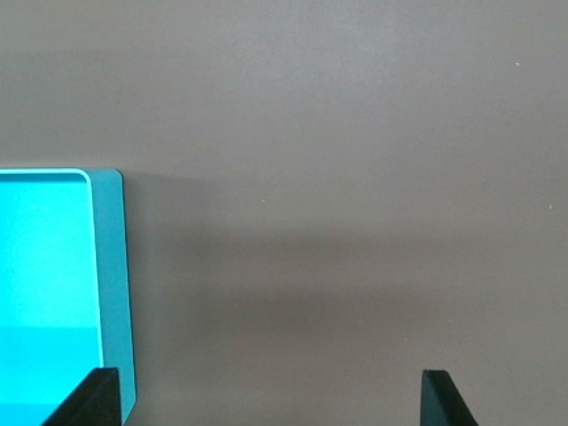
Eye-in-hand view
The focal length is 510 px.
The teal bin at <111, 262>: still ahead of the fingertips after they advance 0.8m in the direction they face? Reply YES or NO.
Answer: NO.
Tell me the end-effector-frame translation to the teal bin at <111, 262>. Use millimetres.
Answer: Left by 205mm, then down by 54mm, then forward by 394mm.
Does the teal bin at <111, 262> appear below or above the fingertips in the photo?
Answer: Above.
